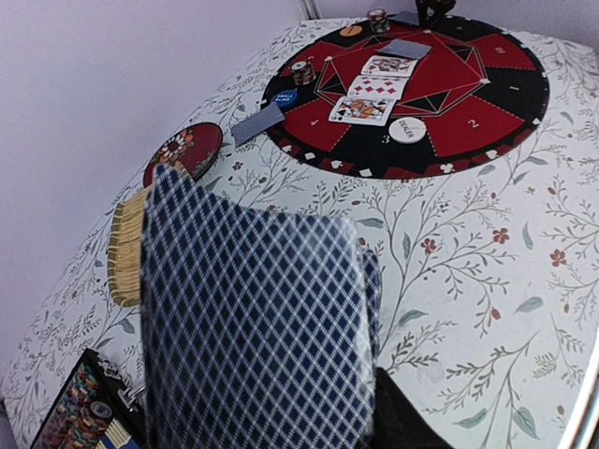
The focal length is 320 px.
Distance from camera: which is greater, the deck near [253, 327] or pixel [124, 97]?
That would be pixel [124, 97].

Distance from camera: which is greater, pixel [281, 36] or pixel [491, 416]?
That would be pixel [281, 36].

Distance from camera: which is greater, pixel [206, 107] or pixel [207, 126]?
That would be pixel [206, 107].

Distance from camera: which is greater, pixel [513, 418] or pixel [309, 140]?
That would be pixel [309, 140].

